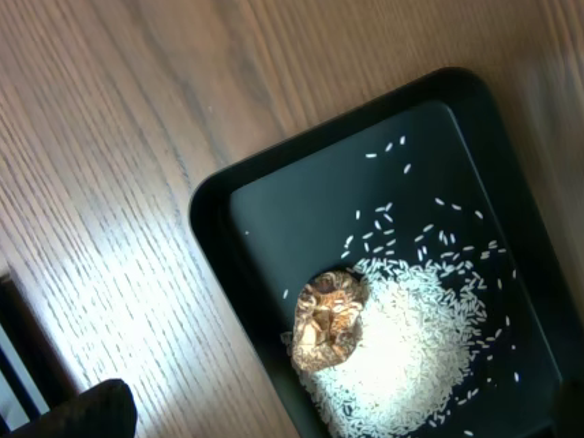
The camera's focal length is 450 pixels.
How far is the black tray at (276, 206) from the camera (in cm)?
28.5
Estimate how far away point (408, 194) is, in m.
0.29
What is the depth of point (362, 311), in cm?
29.6
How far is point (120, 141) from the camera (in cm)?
27.3
